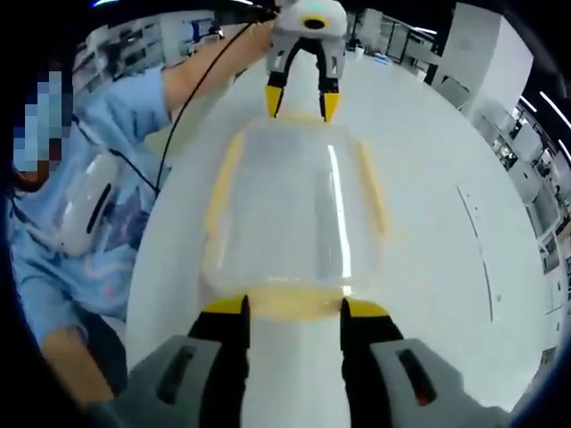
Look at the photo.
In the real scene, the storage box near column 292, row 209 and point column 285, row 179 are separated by 4.7 cm, point to point.
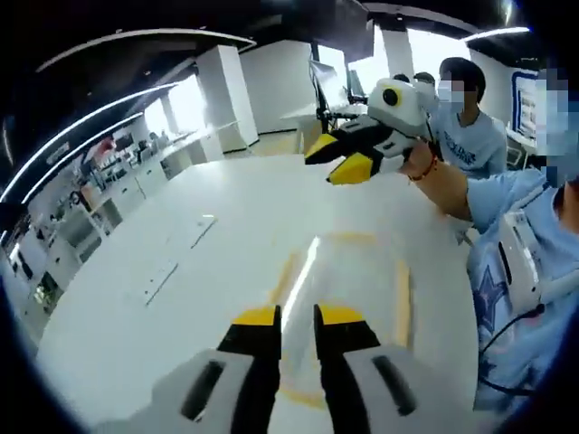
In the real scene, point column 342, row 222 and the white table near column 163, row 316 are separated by 39.2 cm, point to point.
